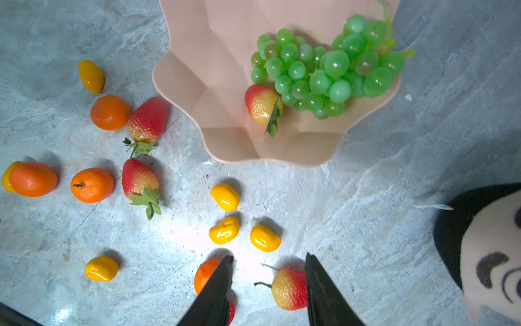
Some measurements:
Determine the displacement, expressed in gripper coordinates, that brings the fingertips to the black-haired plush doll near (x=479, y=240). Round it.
You'd move 19 cm to the right, 4 cm down and 5 cm forward.
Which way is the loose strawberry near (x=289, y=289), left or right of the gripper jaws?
Right, no doubt.
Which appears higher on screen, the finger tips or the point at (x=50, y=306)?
In the image, the finger tips appear higher than the point at (x=50, y=306).
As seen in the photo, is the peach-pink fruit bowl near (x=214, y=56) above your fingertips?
Yes.
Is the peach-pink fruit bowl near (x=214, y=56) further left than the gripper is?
yes
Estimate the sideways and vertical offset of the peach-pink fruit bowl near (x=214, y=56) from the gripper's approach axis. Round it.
In the gripper's frame, pointing the fingers straight at the peach-pink fruit bowl near (x=214, y=56) calls for a shift of 7 cm to the left and 9 cm up.
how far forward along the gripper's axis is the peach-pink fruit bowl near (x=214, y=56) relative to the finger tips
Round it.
I'd say 20 cm.
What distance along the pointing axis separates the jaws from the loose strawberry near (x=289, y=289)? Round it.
The loose strawberry near (x=289, y=289): 6 cm.
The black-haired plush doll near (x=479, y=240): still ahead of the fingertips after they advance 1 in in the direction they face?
yes
